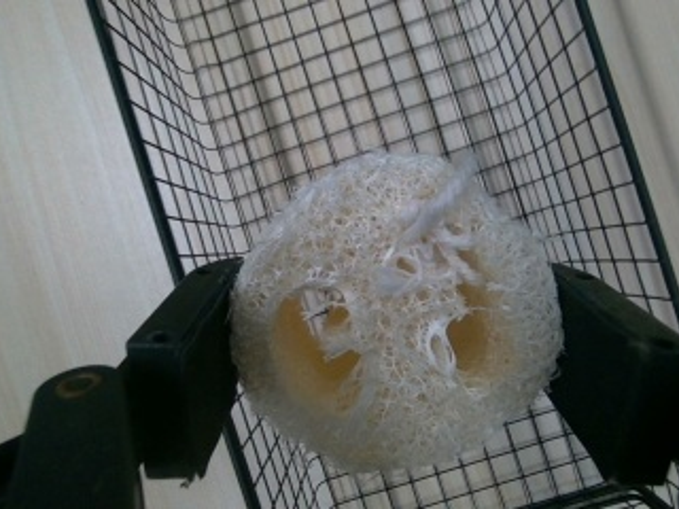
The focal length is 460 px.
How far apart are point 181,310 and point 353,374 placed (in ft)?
0.097

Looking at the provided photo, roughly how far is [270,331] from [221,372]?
14 mm

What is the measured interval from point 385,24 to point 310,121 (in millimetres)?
58

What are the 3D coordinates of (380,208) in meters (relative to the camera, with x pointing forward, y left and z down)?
(0.066, -0.006, -0.007)

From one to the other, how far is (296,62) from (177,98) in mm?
61

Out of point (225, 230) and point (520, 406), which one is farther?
point (225, 230)

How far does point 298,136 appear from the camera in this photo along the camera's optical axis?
0.727 ft

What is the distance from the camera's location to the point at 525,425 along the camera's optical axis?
21.9 cm

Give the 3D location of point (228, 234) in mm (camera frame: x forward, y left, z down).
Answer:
(226, 54, -10)

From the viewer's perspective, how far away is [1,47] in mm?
231

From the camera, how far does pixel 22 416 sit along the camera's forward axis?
0.767 ft

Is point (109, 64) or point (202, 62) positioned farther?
point (202, 62)

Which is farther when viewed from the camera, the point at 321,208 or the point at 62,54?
the point at 62,54

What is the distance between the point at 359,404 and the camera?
73mm

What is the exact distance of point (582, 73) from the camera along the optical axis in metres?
0.212

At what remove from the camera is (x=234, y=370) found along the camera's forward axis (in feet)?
0.276

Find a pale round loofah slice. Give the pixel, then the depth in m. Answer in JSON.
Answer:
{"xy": [397, 308], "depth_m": 0.070}

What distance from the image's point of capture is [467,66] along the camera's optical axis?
8.52 inches
